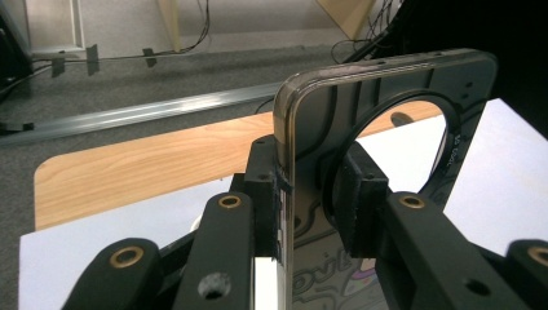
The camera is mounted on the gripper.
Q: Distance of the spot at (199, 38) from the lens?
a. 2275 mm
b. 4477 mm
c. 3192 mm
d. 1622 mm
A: d.
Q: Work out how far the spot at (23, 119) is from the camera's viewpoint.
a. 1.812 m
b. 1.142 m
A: b.
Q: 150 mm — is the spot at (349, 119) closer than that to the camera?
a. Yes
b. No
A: a.
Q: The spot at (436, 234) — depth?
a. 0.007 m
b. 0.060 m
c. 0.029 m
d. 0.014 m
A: b.
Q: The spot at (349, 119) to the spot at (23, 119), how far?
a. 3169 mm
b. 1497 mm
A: b.
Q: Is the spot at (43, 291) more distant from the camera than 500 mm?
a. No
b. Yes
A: a.
